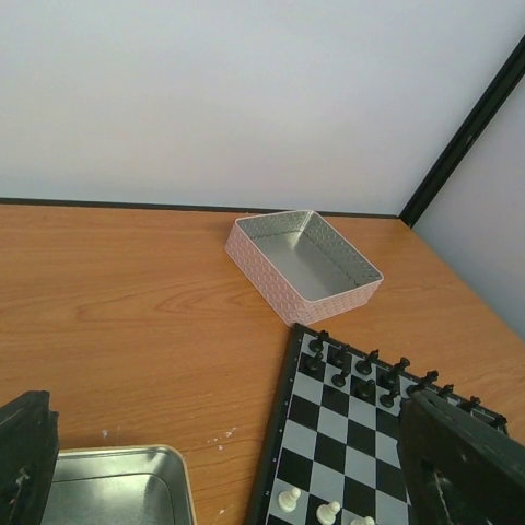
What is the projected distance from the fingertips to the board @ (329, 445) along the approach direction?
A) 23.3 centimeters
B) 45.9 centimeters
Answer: A
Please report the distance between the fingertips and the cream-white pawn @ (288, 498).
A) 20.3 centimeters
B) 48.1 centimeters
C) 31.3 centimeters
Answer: C
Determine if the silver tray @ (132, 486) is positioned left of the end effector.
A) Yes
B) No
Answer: A
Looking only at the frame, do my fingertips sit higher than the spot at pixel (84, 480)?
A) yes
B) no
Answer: A
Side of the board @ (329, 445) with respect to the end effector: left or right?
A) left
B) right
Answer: B
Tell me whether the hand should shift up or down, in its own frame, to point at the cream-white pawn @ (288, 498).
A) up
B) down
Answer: B
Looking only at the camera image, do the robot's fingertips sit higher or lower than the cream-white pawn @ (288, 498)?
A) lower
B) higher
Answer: B
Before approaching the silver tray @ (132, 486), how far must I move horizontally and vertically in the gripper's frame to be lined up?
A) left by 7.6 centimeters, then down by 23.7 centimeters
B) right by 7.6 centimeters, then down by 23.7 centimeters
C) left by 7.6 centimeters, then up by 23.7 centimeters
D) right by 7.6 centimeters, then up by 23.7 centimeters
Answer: A
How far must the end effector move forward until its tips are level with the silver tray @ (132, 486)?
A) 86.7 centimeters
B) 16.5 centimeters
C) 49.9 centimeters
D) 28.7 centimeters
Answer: B
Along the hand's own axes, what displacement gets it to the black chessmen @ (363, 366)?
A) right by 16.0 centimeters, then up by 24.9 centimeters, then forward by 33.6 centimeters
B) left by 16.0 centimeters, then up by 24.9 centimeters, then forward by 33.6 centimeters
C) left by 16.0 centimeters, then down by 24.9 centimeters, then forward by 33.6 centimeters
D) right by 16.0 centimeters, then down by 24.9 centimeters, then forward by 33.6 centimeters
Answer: D
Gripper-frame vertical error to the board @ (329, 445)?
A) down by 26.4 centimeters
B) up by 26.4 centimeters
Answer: A
